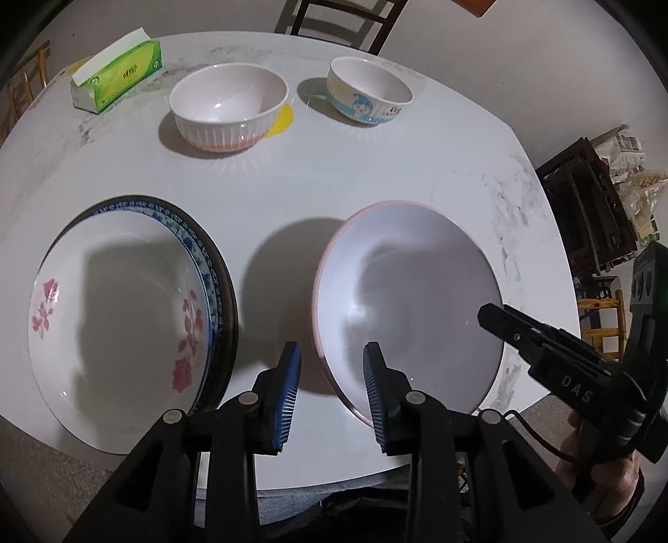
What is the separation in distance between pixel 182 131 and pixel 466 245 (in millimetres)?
261

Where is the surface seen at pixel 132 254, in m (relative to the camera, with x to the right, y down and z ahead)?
(-0.158, -0.023, 0.157)

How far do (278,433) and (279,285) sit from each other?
0.14 metres

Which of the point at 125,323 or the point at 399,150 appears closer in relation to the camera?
the point at 125,323

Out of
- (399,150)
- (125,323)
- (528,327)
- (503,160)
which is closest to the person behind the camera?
(528,327)

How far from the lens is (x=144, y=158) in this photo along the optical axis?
0.19 meters

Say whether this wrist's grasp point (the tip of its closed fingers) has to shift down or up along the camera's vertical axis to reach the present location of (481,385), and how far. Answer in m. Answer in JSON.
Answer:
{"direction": "down", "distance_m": 0.038}

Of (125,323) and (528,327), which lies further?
(125,323)

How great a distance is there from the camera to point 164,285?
16.5cm

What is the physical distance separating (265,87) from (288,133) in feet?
0.20

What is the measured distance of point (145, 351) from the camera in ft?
0.48

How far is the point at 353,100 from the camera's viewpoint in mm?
239

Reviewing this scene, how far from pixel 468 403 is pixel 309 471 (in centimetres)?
13.5

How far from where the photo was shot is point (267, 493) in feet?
0.54

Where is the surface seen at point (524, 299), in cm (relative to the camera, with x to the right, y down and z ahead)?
(29.2, 2.4, 31.2)

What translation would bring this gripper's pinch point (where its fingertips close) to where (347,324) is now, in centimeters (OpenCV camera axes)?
(1.1, -0.3, 6.9)

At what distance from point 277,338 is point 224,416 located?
0.13 meters

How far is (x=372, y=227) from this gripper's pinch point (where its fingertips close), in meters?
0.09

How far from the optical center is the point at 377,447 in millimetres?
191

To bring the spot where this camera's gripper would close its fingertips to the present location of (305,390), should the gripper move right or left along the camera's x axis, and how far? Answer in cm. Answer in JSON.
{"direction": "left", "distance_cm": 2.1}

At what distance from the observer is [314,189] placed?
24.0cm

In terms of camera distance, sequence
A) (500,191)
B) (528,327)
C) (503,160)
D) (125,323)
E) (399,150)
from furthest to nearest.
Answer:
1. (503,160)
2. (500,191)
3. (399,150)
4. (125,323)
5. (528,327)

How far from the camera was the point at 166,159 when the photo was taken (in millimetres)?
199

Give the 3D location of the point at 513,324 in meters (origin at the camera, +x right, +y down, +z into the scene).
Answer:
(0.119, 0.027, 0.138)

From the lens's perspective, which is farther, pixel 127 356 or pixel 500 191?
pixel 500 191

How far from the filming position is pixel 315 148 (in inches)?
10.09

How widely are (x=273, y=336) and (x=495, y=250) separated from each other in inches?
12.40
